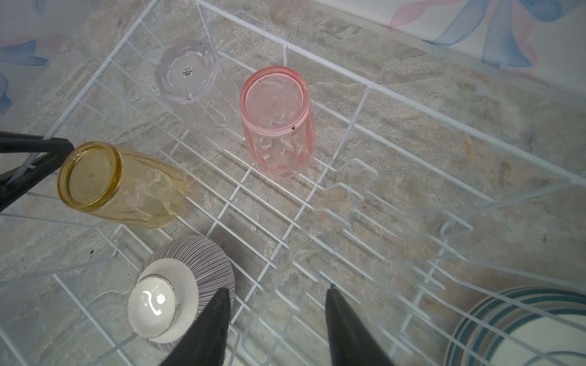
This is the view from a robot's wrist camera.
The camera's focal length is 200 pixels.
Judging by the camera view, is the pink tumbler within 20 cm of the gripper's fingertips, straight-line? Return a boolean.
true
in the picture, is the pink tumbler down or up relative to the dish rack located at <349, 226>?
up
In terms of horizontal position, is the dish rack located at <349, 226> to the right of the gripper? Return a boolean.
true
